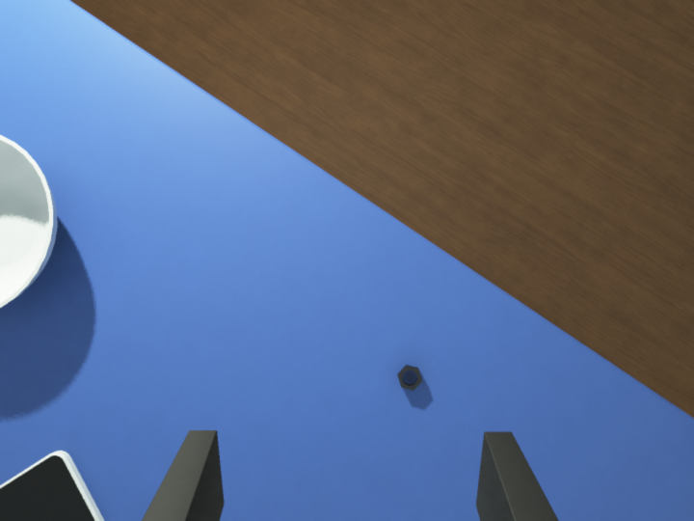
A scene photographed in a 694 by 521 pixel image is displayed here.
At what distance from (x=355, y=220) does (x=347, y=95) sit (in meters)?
0.974

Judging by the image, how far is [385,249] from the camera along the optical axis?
0.425m

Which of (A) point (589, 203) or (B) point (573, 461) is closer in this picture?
(B) point (573, 461)

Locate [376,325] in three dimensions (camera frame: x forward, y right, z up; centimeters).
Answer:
(42.1, 2.2, -4.9)

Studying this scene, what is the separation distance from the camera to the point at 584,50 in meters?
1.286

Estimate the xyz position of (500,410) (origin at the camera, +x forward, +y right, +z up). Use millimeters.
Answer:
(406, 111, -109)

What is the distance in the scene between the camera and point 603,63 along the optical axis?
128.0 centimetres

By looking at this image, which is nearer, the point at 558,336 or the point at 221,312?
the point at 558,336

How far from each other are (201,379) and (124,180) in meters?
0.171

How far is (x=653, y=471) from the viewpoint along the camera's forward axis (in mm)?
392

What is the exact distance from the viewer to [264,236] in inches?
17.14

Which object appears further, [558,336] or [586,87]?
[586,87]

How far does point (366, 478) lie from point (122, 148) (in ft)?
1.053

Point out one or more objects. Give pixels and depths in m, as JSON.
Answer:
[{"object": "nut", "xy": [410, 385], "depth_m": 0.408}]

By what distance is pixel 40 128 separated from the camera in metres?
0.462

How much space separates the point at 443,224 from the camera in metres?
1.284

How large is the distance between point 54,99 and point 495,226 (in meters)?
0.996

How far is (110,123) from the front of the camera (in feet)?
1.498
